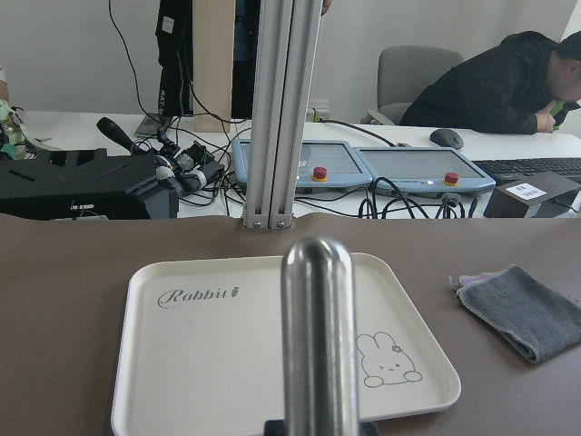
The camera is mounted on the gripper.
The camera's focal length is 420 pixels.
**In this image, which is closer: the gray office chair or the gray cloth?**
The gray cloth

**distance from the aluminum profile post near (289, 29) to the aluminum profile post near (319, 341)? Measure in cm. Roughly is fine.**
Approximately 42 cm

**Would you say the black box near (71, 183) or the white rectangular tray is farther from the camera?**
The black box

